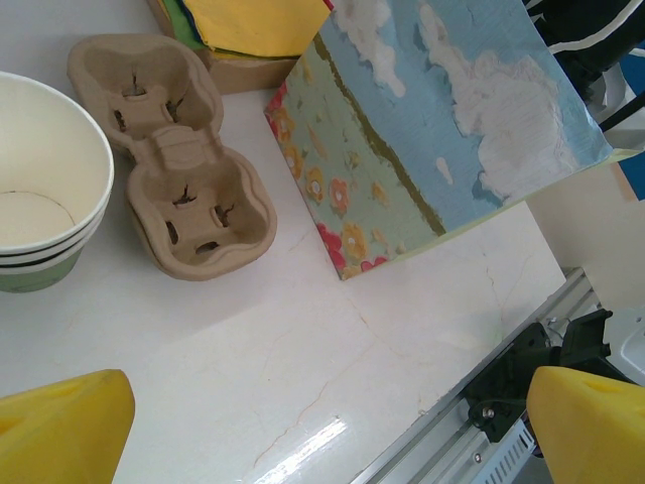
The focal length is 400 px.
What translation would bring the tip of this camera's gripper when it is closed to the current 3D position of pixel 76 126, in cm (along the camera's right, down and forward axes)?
(-13.0, -9.4, 11.0)

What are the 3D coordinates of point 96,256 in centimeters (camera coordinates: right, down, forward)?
(-17.7, 1.2, 30.7)

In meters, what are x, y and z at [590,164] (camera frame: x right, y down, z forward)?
(0.146, -0.042, 0.214)

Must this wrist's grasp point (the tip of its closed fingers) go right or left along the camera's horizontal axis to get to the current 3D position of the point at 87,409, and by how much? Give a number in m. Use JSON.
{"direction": "left", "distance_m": 0.049}

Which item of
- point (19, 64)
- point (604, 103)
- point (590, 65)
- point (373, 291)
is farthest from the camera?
point (373, 291)

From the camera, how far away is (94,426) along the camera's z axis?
0.08 meters

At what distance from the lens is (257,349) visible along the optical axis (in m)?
0.35

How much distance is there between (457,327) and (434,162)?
278mm

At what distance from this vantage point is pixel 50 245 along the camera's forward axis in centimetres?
17.6

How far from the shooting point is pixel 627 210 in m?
0.64

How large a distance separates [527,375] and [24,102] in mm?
533

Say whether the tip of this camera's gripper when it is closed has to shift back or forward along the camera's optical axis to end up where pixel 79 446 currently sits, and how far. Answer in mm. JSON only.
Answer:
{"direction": "back", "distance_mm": 17}

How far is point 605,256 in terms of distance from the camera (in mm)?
686

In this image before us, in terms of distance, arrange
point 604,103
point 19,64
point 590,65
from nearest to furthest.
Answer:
1. point 590,65
2. point 604,103
3. point 19,64

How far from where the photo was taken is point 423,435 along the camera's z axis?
414 millimetres

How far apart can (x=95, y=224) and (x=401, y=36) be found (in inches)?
8.96

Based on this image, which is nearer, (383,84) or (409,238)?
(383,84)

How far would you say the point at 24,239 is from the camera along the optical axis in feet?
0.83

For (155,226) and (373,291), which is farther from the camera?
(373,291)

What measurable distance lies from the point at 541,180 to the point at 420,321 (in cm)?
26.4

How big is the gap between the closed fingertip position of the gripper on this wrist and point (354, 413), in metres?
0.32

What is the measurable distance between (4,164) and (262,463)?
28.1 cm

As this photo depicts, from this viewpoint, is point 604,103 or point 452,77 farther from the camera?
point 604,103

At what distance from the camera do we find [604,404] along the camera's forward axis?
7.1 cm

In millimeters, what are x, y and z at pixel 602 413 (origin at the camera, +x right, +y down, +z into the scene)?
(50, 31, 70)

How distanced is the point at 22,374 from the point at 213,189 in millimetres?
192

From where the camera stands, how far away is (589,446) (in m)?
0.07
